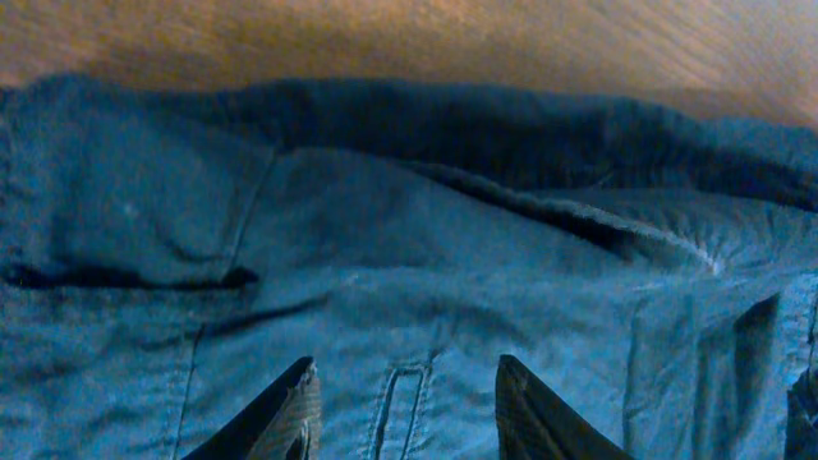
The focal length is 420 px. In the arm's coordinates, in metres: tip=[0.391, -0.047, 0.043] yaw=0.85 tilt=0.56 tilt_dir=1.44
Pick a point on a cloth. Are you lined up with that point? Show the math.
Cloth: pixel (404, 230)
Going straight down, the gripper lands at: (336, 308)
Error right in the image ≈ 0.023 m
Error up in the image ≈ 0.027 m
Image right, in the arm's axes = (cos(yaw), sin(yaw)) = (cos(0.85), sin(0.85)) = (0.660, 0.751)
Image up, in the arm's axes = (-sin(yaw), cos(yaw)) = (-0.751, 0.660)
Move = error right × image right + error up × image up = 0.023 × (0.660, 0.751) + 0.027 × (-0.751, 0.660) = (-0.005, 0.035) m
Goal = tip + move = (0.391, -0.047) + (-0.005, 0.035) = (0.386, -0.012) m
Distance to move = √((-0.005)² + 0.035²) = 0.035 m
Lined up (within 0.02 m)? 0.035 ≥ 0.02, so no
